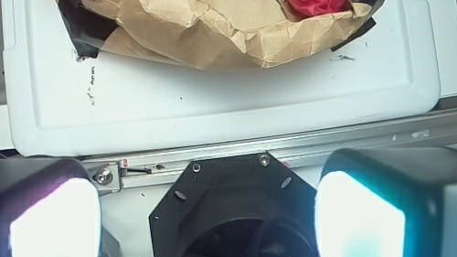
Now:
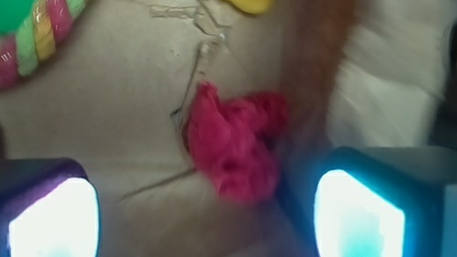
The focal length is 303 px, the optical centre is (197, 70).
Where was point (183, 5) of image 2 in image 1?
out of view
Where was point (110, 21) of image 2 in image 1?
out of view
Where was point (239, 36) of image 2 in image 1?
out of view
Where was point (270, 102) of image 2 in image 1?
out of view
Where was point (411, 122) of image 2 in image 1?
out of view
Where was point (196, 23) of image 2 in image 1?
out of view
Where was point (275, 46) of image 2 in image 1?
out of view
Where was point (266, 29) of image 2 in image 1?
out of view
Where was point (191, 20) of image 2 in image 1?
out of view
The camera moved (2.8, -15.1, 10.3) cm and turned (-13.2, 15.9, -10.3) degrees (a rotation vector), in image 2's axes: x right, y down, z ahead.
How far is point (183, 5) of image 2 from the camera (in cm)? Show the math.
Same point in image 1: out of view, so can't triangulate
Estimated depth ≈ 16.2 cm
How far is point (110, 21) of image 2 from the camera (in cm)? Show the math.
Same point in image 1: out of view, so can't triangulate
Estimated depth ≈ 15.4 cm
